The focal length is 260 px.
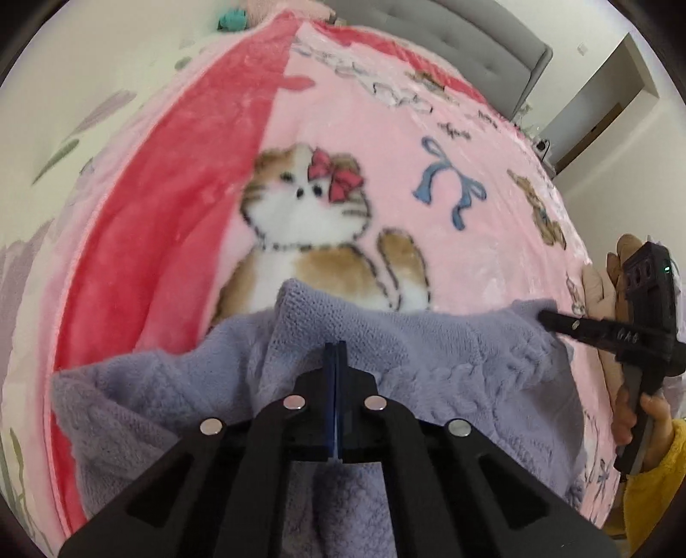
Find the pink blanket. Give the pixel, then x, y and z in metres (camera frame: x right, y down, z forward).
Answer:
(429, 236), at (0.091, -0.051, 0.252)

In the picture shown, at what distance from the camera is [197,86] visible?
0.237 m

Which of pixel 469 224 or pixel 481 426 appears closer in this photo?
pixel 481 426

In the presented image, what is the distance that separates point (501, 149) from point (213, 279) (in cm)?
75.3

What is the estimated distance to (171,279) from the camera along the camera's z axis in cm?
14.1

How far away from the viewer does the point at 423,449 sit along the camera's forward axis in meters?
0.054

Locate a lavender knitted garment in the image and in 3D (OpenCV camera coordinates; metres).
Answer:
(429, 344), at (0.057, 0.036, 0.157)

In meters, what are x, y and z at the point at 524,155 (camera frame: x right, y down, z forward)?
(0.638, -0.453, 0.656)

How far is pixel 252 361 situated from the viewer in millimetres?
115

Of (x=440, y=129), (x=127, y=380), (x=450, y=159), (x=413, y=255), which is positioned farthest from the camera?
(x=440, y=129)

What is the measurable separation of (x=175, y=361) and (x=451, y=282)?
0.766ft

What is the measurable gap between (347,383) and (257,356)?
0.161ft

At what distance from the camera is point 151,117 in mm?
189

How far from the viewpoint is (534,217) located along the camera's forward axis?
42.7 centimetres

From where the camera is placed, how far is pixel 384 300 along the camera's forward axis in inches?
7.91

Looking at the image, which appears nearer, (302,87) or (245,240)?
(245,240)

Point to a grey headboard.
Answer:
[472,43]

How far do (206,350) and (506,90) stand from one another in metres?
1.698

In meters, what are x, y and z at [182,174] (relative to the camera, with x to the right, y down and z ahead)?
(-0.134, -0.096, 0.180)

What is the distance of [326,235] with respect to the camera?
207mm

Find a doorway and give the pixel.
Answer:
[600, 107]
